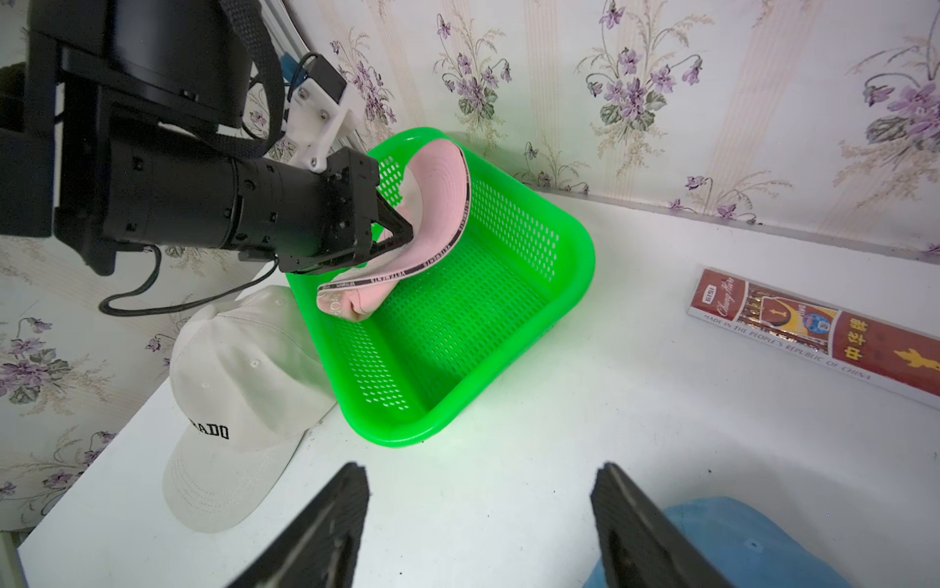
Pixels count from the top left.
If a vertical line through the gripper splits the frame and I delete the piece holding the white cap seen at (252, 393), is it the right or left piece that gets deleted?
left
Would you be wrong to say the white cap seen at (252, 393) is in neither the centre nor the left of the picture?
yes
